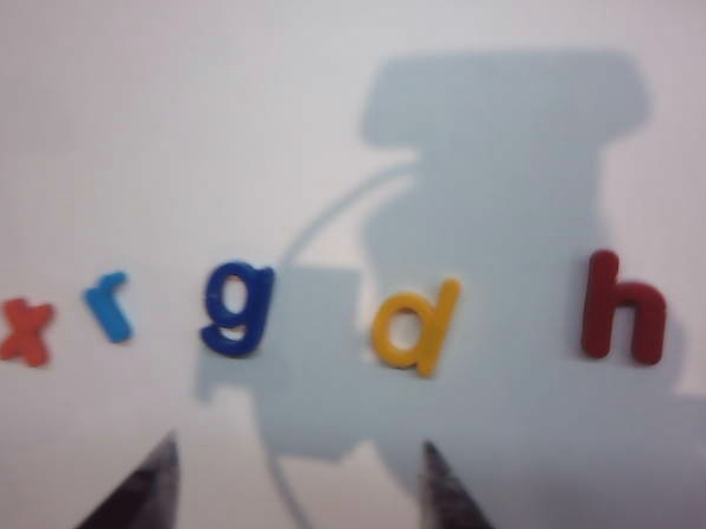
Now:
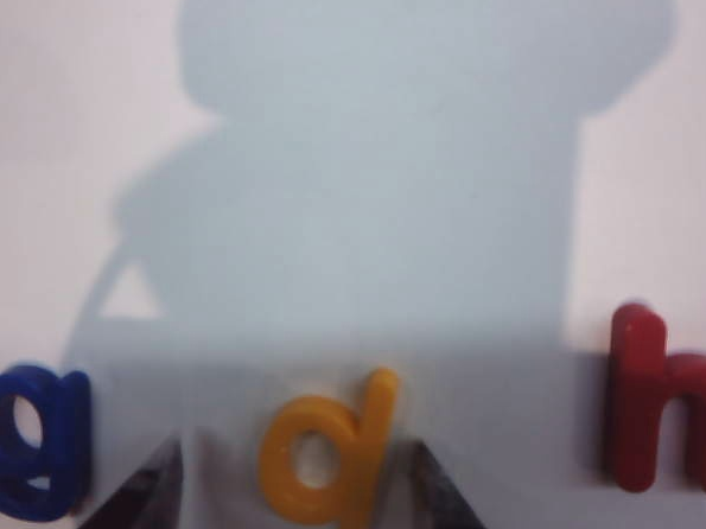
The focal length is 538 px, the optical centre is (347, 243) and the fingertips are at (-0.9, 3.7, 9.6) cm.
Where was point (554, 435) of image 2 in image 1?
[550, 326]
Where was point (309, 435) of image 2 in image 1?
[403, 314]
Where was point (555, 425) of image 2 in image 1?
[552, 319]
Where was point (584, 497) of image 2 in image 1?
[564, 365]
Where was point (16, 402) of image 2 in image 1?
[228, 283]
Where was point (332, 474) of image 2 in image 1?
[414, 339]
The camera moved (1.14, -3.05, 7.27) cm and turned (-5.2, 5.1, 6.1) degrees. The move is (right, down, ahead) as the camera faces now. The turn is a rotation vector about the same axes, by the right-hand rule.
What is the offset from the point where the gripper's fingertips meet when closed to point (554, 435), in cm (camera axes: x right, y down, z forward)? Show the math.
Match in image 1: (550, 326)
Lens distortion: small
Corrected for the turn = (550, 326) rotated by (5.2, -5.1, -6.1) degrees = (500, 256)
Shift in y = 256 - 435 = -179 px
Pixels from centre = 256 - 243 = 13 px
Depth = (focal length × move down - pixels from centre × move ahead) / shift = (538 × (-3.05) - 13 × 7.27) / (-179) = (-1640.9 - 94.51) / (-179) = -1735.41 / (-179) = 9.7 cm
Right of the camera = (x - centre x) × depth / focal length = (554 - 347) × 9.7 / 538 = 3.7 cm
Down from the camera = (y - centre y) × depth / focal length = (435 - 243) × 9.7 / 538 = 3.5 cm
Offset = (right, down, depth) - fingertips = (3.7, 3.5, 9.7) - (-0.9, 3.7, 9.6) = (4.6, -0.2, 0.1) cm
Between the fingers? maybe
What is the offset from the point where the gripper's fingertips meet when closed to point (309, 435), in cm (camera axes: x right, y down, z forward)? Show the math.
Match in image 1: (403, 314)
Lens distortion: small
Corrected for the turn = (403, 314) rotated by (5.2, -5.1, -6.1) degrees = (359, 261)
Shift in y = 261 - 435 = -174 px
Pixels from centre = 261 - 243 = 18 px
Depth = (focal length × move down - pixels from centre × move ahead) / shift = (538 × (-3.05) - 18 × 7.27) / (-174) = (-1640.9 - 130.86) / (-174) = -1771.76 / (-174) = 10.2 cm
Right of the camera = (x - centre x) × depth / focal length = (309 - 347) × 10.2 / 538 = -0.7 cm
Down from the camera = (y - centre y) × depth / focal length = (435 - 243) × 10.2 / 538 = 3.6 cm
Offset = (right, down, depth) - fingertips = (-0.7, 3.6, 10.2) - (-0.9, 3.7, 9.6) = (0.2, -0.1, 0.6) cm
Between the fingers? maybe
